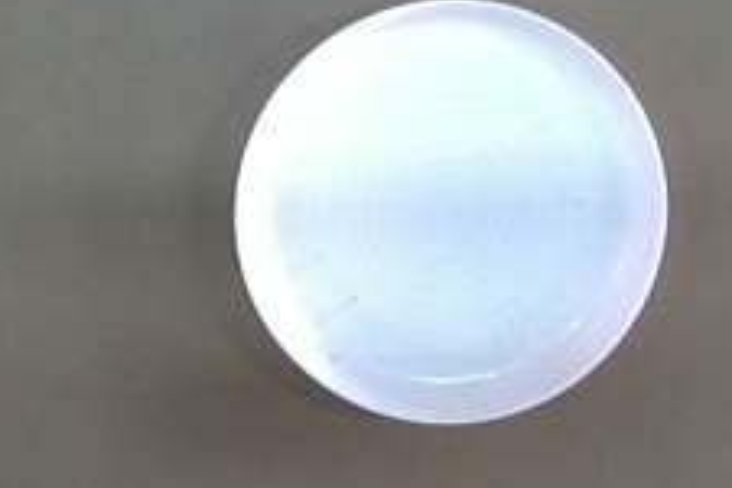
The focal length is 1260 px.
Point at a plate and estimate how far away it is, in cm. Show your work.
Pixel: (450, 170)
Edge pixels: (235, 213), (665, 213)
Size in pixels = 665 − 235 = 430 px
True size ≈ 18.4 cm
Distance from the camera = focal length × true size ÷ size in pixels = 1260 × 18.4 ÷ 430 = 53.9 cm
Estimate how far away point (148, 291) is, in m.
0.560
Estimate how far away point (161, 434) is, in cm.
57.3
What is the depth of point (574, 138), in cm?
54.8
